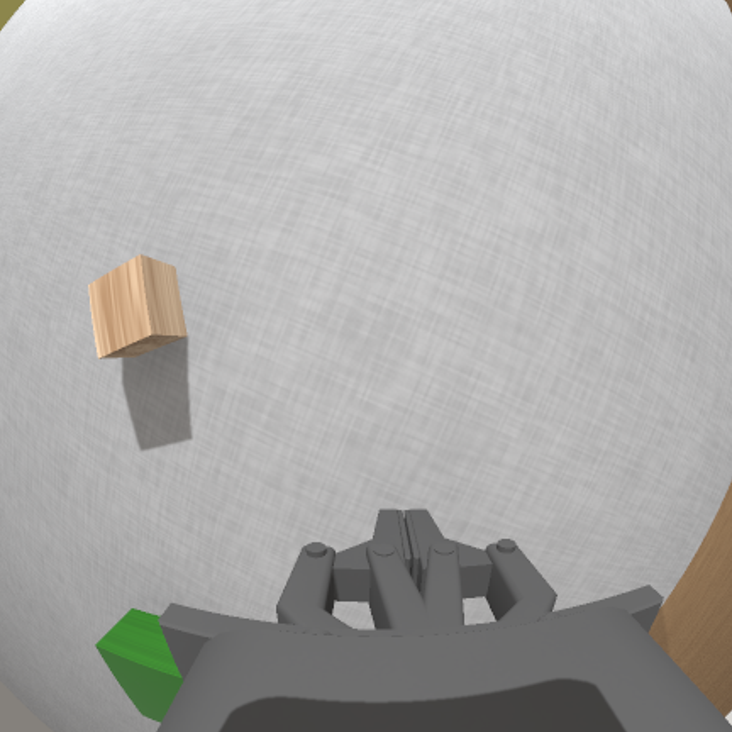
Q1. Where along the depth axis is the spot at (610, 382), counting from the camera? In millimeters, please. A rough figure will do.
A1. 103 mm

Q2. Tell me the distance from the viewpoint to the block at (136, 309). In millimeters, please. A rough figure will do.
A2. 93 mm

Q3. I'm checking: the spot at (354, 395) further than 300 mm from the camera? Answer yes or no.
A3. No

